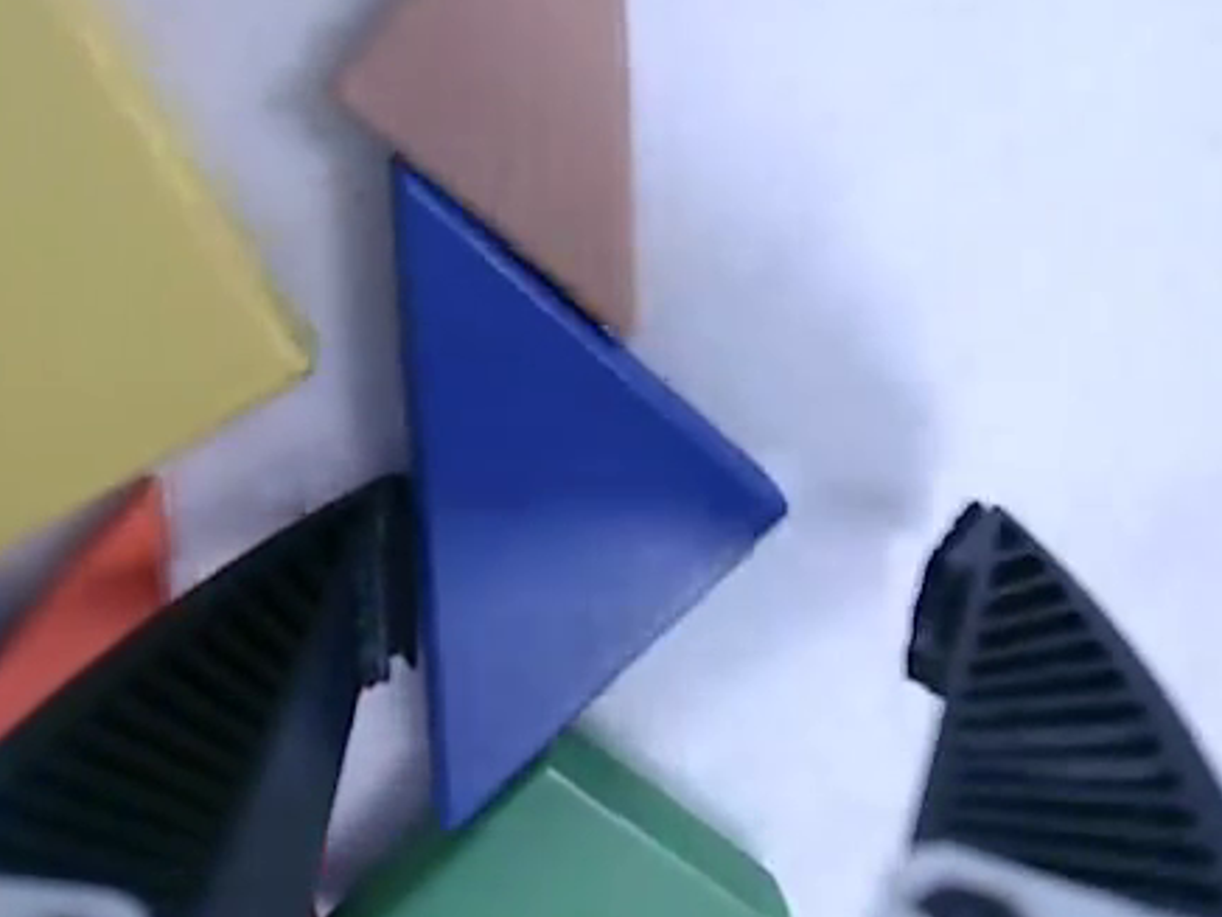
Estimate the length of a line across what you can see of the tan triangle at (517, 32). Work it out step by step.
Actual span ≈ 2.1 cm
Opposite edges: (358, 37), (627, 29)
Span in the image = sqrt((627 - 358)^2 + (37 - 29)^2) = 269 px
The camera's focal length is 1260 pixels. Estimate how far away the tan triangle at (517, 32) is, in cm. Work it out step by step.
Depth = focal length * actual span / span in the image = 1260 * 2.1 / 269 = 9.8 cm
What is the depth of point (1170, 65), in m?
0.104
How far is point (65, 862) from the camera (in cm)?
8.2
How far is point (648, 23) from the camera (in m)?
0.102
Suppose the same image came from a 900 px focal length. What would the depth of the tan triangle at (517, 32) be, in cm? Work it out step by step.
Depth = focal length * actual span / span in the image = 900 * 2.1 / 269 = 7.0 cm
